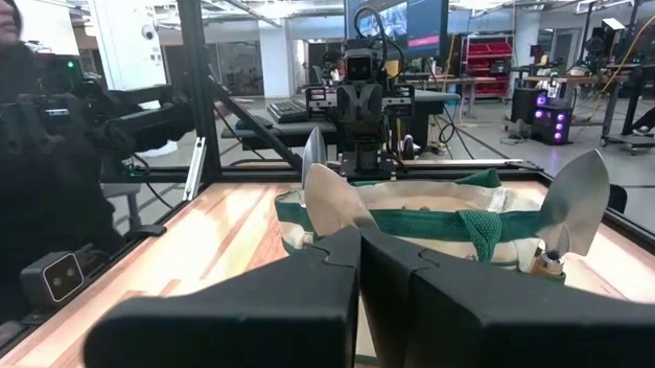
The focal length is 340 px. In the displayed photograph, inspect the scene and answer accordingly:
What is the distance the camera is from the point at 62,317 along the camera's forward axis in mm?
362

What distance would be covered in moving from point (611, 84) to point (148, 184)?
536.1 centimetres

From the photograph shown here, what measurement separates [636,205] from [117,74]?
15.903 ft

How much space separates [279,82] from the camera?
5.013 m

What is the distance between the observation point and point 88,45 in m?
4.266

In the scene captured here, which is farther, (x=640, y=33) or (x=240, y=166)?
(x=640, y=33)

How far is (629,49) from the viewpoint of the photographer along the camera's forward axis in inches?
153.12

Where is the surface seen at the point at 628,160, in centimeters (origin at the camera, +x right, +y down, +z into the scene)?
(326.6, -25.6, 368.5)

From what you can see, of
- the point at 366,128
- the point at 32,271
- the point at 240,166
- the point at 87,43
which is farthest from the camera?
the point at 87,43

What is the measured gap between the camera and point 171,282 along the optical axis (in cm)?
41.9

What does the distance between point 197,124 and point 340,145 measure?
17.79 inches

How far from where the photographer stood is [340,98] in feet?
1.887

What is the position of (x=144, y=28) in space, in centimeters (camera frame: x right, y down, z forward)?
(-193.3, -164.0, 357.8)

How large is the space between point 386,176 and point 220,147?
0.499m

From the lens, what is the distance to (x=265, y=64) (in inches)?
195.49

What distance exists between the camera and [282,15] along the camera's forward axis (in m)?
4.891

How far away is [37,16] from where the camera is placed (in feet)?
12.894

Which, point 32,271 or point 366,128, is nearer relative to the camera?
point 32,271

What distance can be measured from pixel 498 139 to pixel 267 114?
4163mm

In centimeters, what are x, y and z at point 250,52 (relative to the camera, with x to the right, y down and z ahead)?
(-112.1, -190.0, 493.6)

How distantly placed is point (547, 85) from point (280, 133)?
4897 mm

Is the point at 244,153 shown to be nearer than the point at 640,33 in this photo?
Yes

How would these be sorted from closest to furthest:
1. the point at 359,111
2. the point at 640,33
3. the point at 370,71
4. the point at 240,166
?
the point at 359,111, the point at 370,71, the point at 240,166, the point at 640,33
